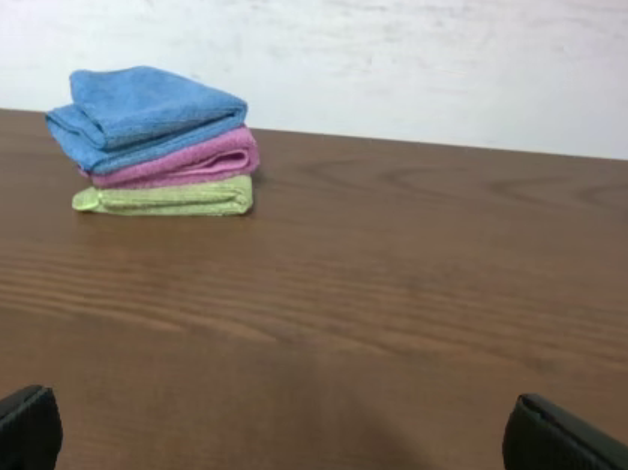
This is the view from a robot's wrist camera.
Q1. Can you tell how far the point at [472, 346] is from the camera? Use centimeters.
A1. About 33 centimeters.

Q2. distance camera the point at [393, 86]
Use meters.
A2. That's 0.61 meters.

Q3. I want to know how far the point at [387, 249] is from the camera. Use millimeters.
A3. Its depth is about 414 millimeters.

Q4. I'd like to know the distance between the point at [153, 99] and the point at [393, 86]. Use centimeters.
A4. Around 31 centimeters.

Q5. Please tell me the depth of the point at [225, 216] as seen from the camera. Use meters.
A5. Maybe 0.44 meters.

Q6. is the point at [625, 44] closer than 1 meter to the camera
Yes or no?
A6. yes

